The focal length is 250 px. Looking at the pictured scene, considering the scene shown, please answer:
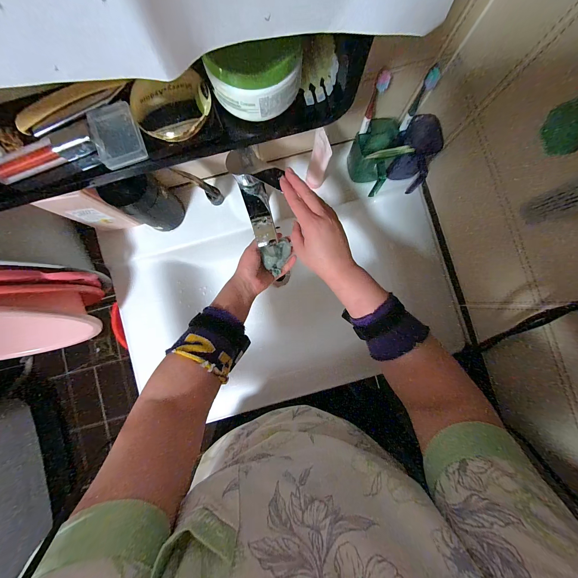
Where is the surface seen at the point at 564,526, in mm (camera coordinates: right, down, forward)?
(211, 182, 192)

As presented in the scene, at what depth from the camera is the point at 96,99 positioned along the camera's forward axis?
0.255 metres

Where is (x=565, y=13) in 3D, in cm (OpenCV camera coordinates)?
(28.2, -28.1, 25.6)

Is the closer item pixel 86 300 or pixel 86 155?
pixel 86 155

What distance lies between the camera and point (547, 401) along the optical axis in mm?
390

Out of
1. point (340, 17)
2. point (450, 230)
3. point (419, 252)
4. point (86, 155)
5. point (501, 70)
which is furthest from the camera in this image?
point (419, 252)

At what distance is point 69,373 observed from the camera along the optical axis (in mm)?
1355

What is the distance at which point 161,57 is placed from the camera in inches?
4.69

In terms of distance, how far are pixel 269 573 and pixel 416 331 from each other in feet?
0.896

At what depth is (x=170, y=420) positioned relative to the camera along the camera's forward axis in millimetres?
287

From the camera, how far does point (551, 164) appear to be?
11.70 inches

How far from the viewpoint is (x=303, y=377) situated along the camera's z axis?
1.875ft

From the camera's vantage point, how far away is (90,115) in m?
0.253

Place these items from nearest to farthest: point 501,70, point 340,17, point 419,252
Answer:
point 340,17
point 501,70
point 419,252

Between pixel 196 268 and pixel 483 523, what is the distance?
24.58 inches

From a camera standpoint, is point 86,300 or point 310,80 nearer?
point 310,80

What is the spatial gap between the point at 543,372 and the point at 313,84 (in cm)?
51.6

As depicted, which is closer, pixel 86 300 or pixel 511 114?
pixel 511 114

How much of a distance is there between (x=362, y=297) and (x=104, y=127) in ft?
1.138

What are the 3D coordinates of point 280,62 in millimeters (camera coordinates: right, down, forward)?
(-7, -190, 210)

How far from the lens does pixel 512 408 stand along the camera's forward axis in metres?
0.459

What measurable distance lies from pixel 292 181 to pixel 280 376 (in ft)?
1.373

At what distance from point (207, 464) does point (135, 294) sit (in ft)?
1.190
